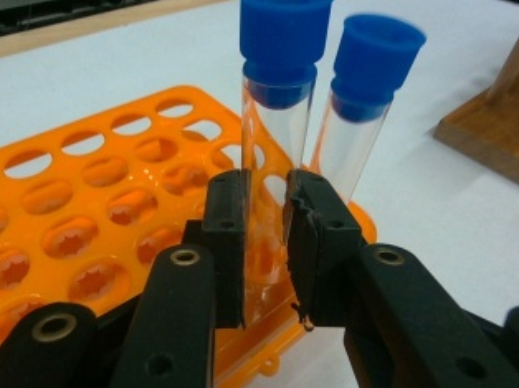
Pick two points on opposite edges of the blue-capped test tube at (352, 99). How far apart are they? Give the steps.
Real span ≈ 3.7 cm
Endpoints: (318, 172), (390, 18)
Span in pixels = √((390 - 318)² + (172 - 18)²) = 170 px
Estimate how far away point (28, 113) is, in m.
0.247
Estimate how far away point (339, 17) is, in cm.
38.3
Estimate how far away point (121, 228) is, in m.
0.121
